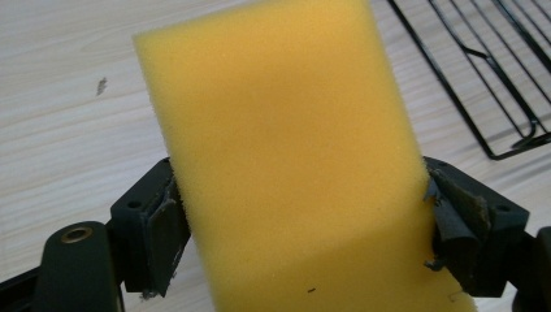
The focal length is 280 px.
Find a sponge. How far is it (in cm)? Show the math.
Position in the image: (300, 172)
Edges: (186, 209), (414, 139)
Size in the image = √((414 - 186)² + (209 - 139)²) = 239 px
True size ≈ 6.7 cm
Depth = focal length × true size / size in the image = 280 × 6.7 / 239 = 7.8 cm
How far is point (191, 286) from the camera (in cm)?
17.3
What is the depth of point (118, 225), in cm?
6.5
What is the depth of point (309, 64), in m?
0.078
